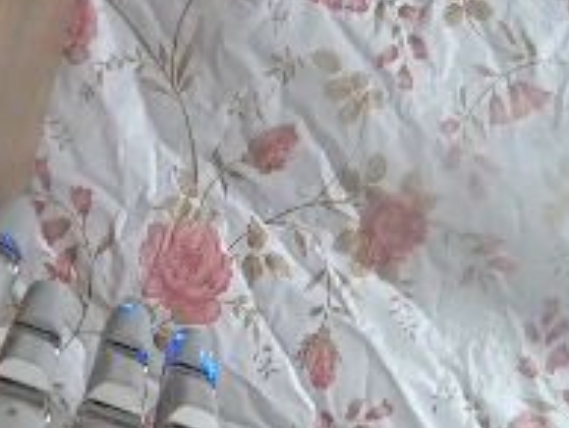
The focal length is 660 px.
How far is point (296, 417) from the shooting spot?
52.8cm

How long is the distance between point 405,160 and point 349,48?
0.314ft

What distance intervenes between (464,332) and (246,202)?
21.0cm

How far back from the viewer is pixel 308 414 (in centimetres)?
53.0

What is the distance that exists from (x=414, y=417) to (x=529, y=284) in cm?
14.2

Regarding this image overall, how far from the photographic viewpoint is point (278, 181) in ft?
1.860

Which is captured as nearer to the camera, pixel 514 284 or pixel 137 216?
pixel 137 216

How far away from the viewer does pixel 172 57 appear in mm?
562

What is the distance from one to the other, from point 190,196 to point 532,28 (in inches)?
12.22

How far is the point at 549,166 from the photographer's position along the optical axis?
2.015 feet

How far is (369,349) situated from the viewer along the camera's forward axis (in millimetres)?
556

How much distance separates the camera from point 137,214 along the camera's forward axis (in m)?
0.531

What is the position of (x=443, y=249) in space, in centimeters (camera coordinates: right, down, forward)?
(12.7, 3.1, 58.4)

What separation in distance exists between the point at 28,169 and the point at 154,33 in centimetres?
15.0

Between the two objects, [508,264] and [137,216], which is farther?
[508,264]

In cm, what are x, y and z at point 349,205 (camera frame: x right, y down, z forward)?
(4.9, -0.3, 57.5)

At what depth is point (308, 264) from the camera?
0.564 meters

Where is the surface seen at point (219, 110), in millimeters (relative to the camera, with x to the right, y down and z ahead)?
(-57, -76, 563)

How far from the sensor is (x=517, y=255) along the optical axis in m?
0.592

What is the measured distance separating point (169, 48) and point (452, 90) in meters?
0.236

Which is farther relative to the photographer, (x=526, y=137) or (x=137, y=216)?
(x=526, y=137)
